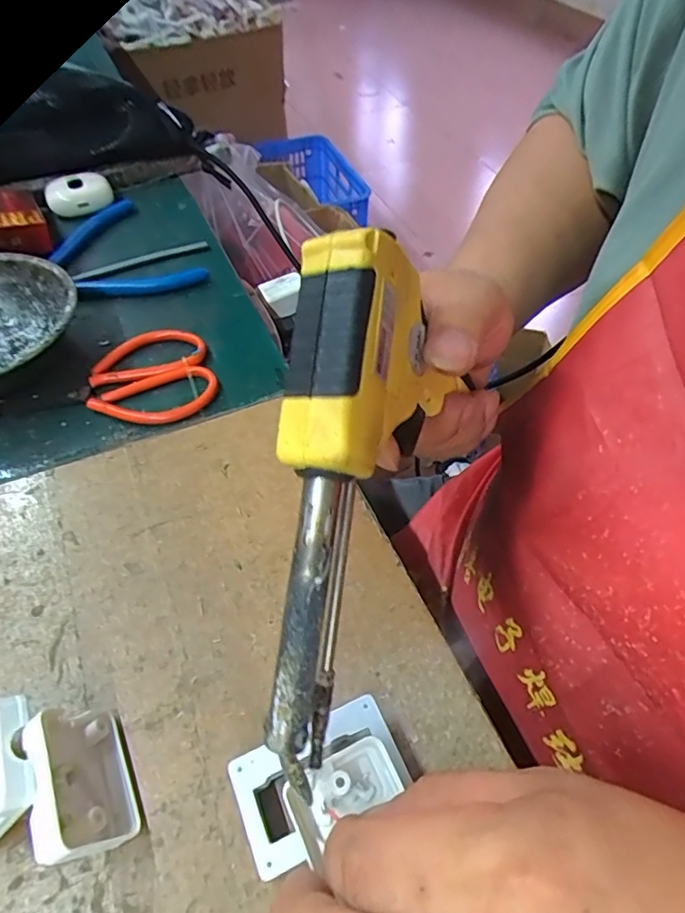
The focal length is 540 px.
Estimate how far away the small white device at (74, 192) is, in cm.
46.8
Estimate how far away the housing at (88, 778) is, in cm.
19.7
